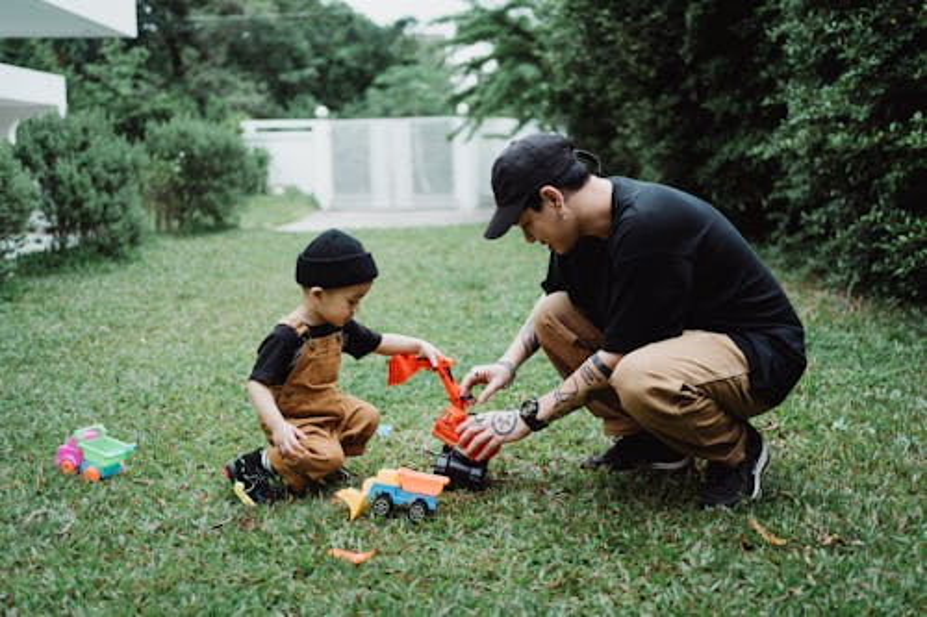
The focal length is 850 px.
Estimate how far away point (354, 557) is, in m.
2.715
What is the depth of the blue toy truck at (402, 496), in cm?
300.6
